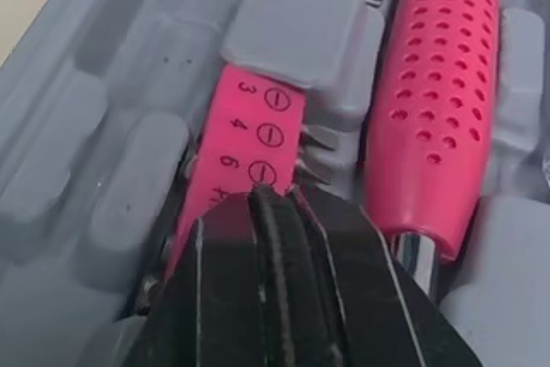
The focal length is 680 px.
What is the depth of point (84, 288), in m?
0.106
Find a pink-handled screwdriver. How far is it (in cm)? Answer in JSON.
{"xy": [429, 138], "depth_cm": 11.9}
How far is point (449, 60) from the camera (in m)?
0.126
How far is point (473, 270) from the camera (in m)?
0.110
